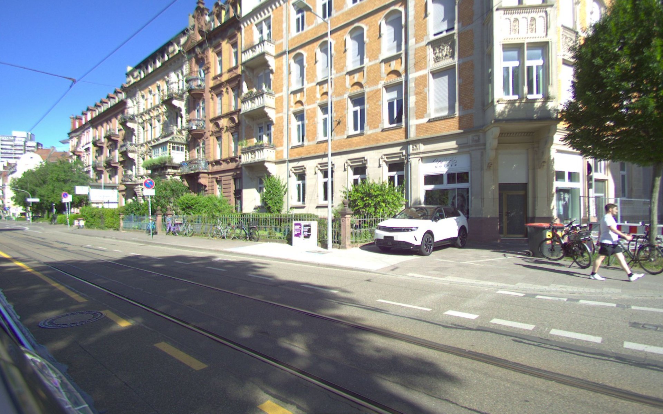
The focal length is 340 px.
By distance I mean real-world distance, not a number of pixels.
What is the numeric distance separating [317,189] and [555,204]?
42.2ft

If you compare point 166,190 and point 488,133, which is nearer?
point 488,133

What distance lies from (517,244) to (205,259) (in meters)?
11.3

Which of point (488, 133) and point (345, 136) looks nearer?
point (488, 133)

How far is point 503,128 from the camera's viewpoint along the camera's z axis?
15.3 meters

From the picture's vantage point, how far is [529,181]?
50.3 ft

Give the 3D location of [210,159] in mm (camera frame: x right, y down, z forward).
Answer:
(-10421, -4086, 30990)

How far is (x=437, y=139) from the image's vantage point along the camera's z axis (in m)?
16.8

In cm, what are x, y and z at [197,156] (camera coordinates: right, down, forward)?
(-1243, -460, 3317)

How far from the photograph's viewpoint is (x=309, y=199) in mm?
22695

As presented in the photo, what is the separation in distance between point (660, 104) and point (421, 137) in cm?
951

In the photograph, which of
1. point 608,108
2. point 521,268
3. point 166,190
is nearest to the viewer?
point 521,268

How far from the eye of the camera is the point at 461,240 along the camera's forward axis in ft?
43.6

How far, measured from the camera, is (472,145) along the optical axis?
1565 centimetres

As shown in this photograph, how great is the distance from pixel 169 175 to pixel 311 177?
1678 centimetres

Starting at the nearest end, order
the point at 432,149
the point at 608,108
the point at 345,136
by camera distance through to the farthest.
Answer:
the point at 608,108, the point at 432,149, the point at 345,136

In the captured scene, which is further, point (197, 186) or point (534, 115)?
point (197, 186)

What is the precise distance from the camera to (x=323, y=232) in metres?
14.5

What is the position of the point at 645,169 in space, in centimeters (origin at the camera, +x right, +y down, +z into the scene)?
(1807, -198, 1951)

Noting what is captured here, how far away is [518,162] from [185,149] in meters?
28.9

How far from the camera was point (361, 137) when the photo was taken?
19891 mm

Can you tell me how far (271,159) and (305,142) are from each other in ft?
10.2

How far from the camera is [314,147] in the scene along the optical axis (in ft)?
73.4
